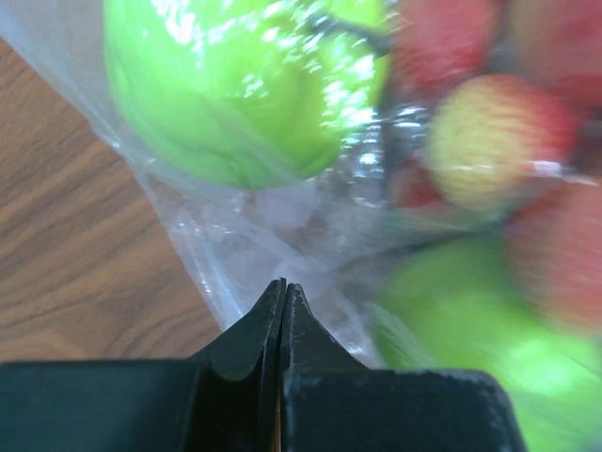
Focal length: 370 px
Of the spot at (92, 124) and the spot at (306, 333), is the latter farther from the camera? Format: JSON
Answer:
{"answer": false}
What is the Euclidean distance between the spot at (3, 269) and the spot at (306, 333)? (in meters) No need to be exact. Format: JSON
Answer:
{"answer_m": 0.18}
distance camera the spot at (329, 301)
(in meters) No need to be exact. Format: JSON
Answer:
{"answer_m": 0.17}
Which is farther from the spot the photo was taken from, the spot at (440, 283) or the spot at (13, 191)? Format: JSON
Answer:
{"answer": "spot at (13, 191)"}
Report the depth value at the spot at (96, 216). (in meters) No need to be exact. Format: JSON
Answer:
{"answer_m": 0.17}
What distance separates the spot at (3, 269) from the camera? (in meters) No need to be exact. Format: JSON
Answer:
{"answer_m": 0.19}
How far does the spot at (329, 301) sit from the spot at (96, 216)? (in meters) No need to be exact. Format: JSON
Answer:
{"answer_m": 0.12}
